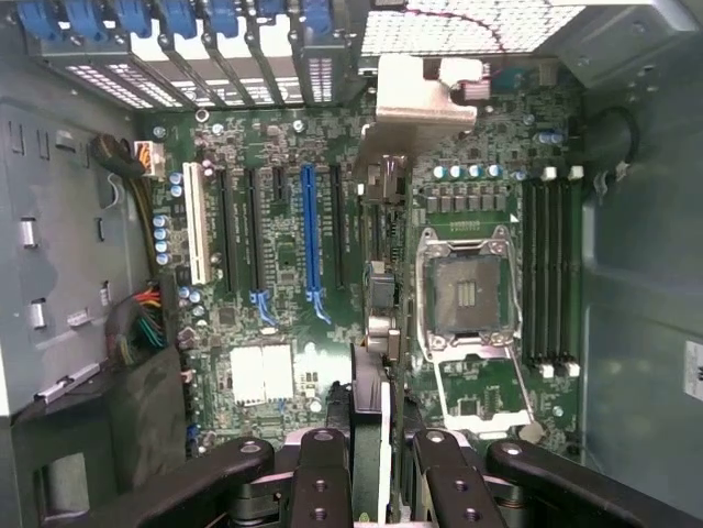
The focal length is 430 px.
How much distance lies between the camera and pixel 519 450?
3.93 inches

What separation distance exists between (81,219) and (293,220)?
13.4cm

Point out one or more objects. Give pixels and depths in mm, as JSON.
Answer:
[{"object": "gpu", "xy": [374, 407], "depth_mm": 130}, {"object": "square metal processor socket", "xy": [468, 290], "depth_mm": 329}]

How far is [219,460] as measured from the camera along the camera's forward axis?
9.3 centimetres

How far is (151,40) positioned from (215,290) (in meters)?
0.173

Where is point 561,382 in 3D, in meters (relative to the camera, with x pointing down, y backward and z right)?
(0.090, -0.340, 0.167)

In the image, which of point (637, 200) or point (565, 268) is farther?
point (565, 268)

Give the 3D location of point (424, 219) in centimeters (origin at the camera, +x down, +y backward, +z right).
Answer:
(-3.7, -32.3, 5.5)

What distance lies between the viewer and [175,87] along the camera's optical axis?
25.9 centimetres

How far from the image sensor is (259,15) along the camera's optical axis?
0.654ft

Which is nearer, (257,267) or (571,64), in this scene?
(571,64)

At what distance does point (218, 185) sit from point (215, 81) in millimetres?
75

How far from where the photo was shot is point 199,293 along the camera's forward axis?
0.317 meters

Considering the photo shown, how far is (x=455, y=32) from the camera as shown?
0.789 feet

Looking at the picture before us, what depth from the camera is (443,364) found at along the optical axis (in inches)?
13.11

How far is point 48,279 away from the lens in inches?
8.26

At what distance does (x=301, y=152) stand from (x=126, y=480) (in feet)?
0.755

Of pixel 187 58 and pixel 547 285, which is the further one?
pixel 547 285
